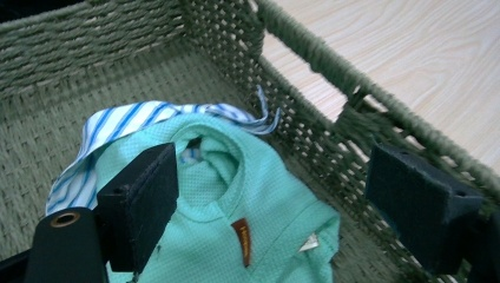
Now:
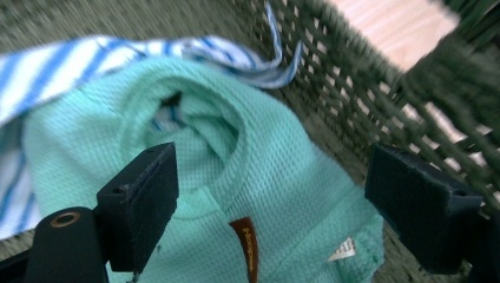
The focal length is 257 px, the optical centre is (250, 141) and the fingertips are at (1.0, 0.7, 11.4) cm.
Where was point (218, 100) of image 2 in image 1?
[227, 140]
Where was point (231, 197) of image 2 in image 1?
[233, 206]
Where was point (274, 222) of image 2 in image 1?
[262, 221]
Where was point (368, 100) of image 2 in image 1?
[321, 142]
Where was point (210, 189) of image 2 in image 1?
[218, 202]
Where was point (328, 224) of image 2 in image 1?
[298, 222]
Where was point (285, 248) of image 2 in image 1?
[270, 240]
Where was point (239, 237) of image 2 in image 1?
[238, 234]
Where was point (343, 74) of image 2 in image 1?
[306, 127]
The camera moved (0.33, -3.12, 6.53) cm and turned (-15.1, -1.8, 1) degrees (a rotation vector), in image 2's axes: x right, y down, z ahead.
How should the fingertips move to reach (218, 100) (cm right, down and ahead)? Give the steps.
Match in image 1: (227, 140)
Lens distortion: small
Corrected for the turn = (227, 140) rotated by (15.1, 1.8, -1) degrees = (234, 71)
Disparity in y = 71 - 100 = -29 px
Pixels from centre = 71 - 141 = -70 px
Depth = (focal length × move down - pixels from centre × move ahead) / disparity = (257 × (-3.12) - (-70) × 6.53) / (-29) = (-801.84 - (-457.1)) / (-29) = -344.74 / (-29) = 11.9 cm
Right of the camera = (x - centre x) × depth / focal length = (218 - 250) × 11.9 / 257 = -1.5 cm
Down from the camera = (y - centre y) × depth / focal length = (100 - 141) × 11.9 / 257 = -1.9 cm
Offset = (right, down, depth) - fingertips = (-1.5, -1.9, 11.9) - (1.0, 0.7, 11.4) = (-2.5, -2.6, 0.5) cm
Would closing now pinch that exact spot? no
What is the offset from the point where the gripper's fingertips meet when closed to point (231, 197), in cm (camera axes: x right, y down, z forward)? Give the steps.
Match in image 1: (233, 206)
Lens distortion: small
Corrected for the turn = (233, 206) rotated by (15.1, 1.8, -1) degrees = (242, 137)
Disparity in y = 137 - 197 = -60 px
Pixels from centre = 137 - 141 = -4 px
Depth = (focal length × move down - pixels from centre × move ahead) / disparity = (257 × (-3.12) - (-4) × 6.53) / (-60) = (-801.84 - (-26.12)) / (-60) = -775.72 / (-60) = 12.9 cm
Right of the camera = (x - centre x) × depth / focal length = (231 - 250) × 12.9 / 257 = -1.0 cm
Down from the camera = (y - centre y) × depth / focal length = (197 - 141) × 12.9 / 257 = 2.8 cm
Offset = (right, down, depth) - fingertips = (-1.0, 2.8, 12.9) - (1.0, 0.7, 11.4) = (-2.0, 2.1, 1.5) cm
Would closing now pinch that exact spot? no
